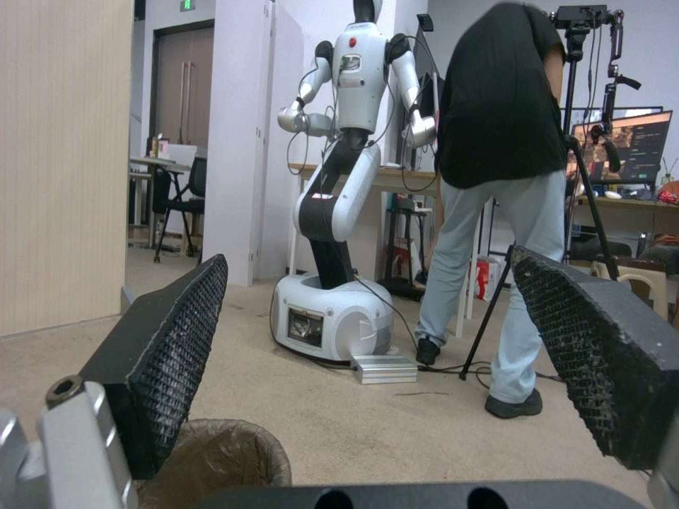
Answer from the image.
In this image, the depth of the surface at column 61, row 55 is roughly 1.248 m.
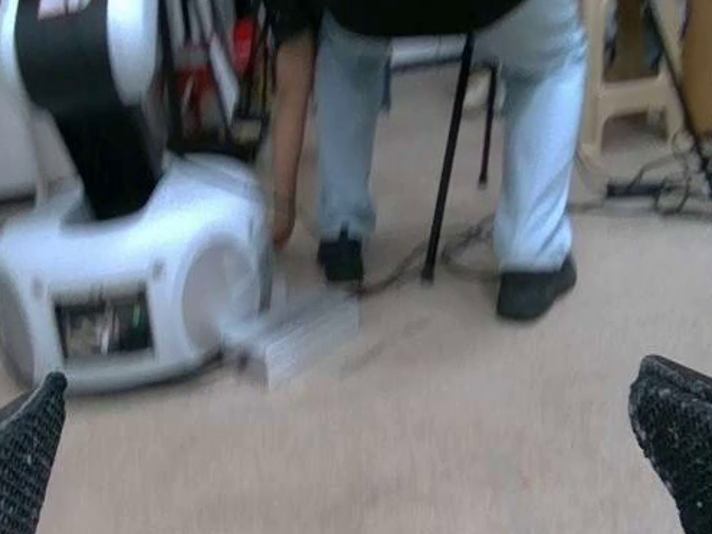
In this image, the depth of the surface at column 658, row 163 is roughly 1.873 m.
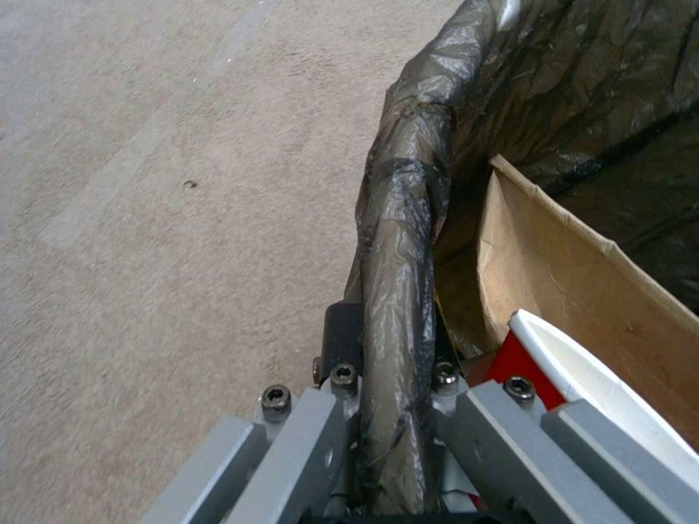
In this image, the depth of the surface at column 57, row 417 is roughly 0.317 m.
